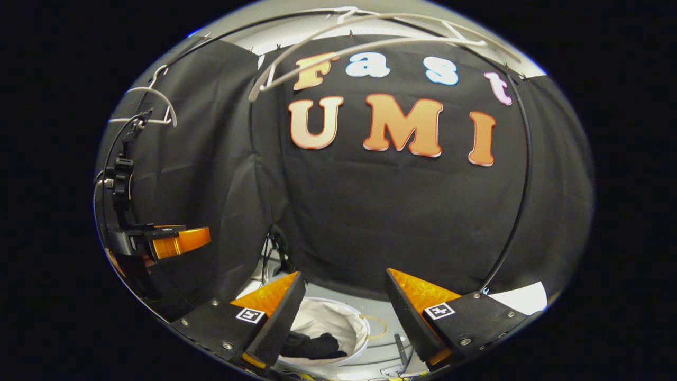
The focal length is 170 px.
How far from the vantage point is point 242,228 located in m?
0.985

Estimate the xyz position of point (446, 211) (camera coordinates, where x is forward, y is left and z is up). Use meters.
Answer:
(0.708, -0.525, -0.094)

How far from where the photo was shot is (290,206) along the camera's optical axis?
109.2 centimetres

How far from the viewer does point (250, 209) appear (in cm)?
101.8

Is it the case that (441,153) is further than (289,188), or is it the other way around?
(289,188)

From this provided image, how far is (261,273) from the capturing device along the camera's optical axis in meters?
1.115

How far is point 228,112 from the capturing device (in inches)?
29.87

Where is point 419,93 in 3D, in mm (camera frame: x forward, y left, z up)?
(642, -406, 580)

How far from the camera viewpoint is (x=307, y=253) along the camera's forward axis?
1091 mm

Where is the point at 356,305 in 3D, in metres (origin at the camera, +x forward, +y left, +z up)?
(0.890, -0.111, -0.831)

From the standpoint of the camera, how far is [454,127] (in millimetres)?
618

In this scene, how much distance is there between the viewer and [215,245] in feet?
2.759

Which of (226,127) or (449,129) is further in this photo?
(226,127)

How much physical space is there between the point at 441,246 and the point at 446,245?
0.028 meters

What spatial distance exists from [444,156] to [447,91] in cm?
41.2

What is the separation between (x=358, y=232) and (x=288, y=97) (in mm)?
1057

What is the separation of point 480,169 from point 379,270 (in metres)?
0.846

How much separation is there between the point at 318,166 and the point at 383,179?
0.370 metres

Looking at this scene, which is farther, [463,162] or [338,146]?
[338,146]

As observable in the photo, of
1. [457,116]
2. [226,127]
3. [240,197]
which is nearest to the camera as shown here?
[457,116]

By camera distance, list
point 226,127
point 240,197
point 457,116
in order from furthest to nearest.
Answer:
point 240,197 → point 226,127 → point 457,116

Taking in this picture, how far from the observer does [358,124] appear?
2.615 feet

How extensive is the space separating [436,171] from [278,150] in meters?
0.952
